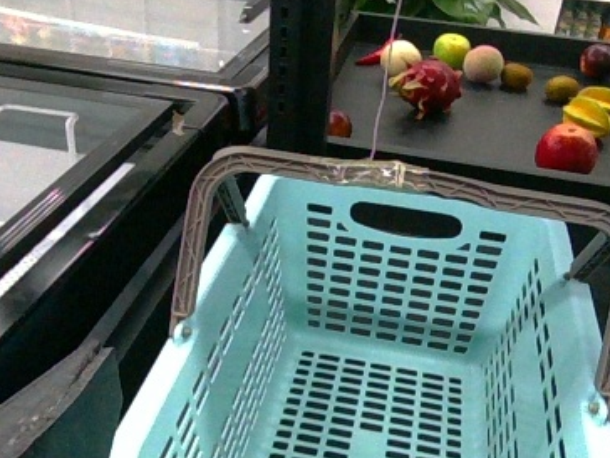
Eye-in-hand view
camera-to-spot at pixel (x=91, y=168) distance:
74 cm
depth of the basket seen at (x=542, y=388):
50 cm
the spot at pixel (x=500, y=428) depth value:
58 cm
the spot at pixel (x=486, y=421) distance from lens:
63 cm
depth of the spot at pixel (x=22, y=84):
94 cm
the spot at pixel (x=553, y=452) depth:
44 cm
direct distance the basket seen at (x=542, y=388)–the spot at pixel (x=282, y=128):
55 cm
